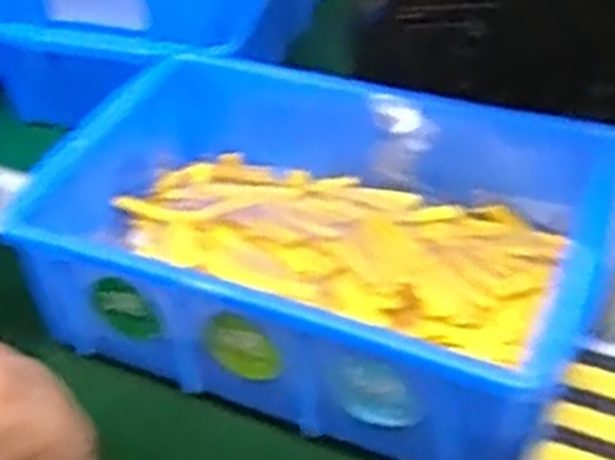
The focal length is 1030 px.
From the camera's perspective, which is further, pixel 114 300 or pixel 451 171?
pixel 451 171

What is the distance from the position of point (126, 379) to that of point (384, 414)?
10.7 cm

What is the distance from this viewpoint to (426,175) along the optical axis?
42.5 centimetres

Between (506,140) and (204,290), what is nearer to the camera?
(204,290)

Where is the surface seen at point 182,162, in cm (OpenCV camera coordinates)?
(-5.4, -2.9, 44.3)

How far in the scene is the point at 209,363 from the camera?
1.192 feet

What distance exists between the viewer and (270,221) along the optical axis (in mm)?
401

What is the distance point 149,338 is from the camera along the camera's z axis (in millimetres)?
369

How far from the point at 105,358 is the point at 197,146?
107 mm

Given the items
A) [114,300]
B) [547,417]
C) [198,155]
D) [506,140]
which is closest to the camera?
[547,417]

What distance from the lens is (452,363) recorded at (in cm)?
30.1

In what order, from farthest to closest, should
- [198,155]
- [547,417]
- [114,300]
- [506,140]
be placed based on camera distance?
[198,155] > [506,140] > [114,300] > [547,417]

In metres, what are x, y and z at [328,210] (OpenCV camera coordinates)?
(0.008, -0.008, 0.413)

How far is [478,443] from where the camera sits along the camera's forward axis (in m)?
0.322

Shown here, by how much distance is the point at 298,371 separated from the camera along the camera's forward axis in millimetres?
343

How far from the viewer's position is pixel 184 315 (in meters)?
0.347

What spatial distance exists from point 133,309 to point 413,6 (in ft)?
0.511

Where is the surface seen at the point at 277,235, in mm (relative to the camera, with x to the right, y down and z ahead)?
(-12, 2, 396)

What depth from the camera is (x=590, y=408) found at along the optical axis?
0.332 m

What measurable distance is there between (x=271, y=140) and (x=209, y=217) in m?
0.058

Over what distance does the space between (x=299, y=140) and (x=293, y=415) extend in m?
0.132
